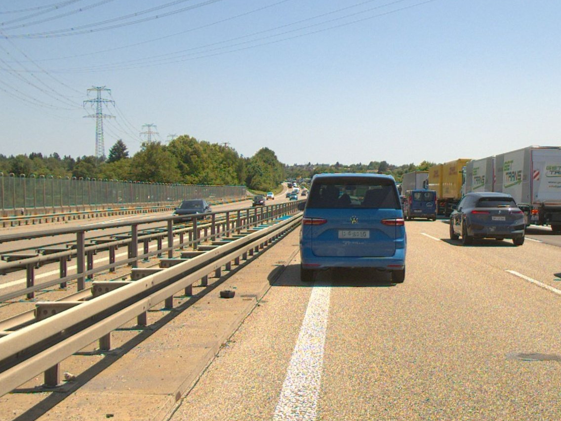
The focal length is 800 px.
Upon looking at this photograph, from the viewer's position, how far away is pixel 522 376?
6655mm

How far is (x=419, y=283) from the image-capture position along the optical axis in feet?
45.7

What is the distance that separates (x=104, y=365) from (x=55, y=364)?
1931 mm

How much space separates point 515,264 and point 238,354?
11858 millimetres

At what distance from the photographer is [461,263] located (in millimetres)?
18363

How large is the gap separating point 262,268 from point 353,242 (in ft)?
10.3

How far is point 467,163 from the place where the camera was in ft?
163

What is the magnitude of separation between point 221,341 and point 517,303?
5.09 m

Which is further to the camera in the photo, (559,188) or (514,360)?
(559,188)

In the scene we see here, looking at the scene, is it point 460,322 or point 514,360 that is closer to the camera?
point 514,360

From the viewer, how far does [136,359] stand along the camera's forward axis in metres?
7.10

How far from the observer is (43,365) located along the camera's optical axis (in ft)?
15.6

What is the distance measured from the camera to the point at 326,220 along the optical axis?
13340 mm

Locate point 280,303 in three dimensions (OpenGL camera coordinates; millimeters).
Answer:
(12, -1257, -11363)

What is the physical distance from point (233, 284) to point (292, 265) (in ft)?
15.5

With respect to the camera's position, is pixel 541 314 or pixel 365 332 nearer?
pixel 365 332

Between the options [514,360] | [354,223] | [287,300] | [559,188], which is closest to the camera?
[514,360]

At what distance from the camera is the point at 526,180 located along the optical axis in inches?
1350

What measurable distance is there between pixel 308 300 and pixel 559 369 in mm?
5136

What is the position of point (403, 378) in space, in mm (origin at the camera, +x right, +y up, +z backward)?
(1039, -1352, -6685)

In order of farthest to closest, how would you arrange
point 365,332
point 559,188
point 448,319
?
point 559,188, point 448,319, point 365,332

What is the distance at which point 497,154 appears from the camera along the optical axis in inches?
1588

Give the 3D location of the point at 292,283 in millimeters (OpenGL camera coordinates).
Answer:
(213, -1206, -13866)
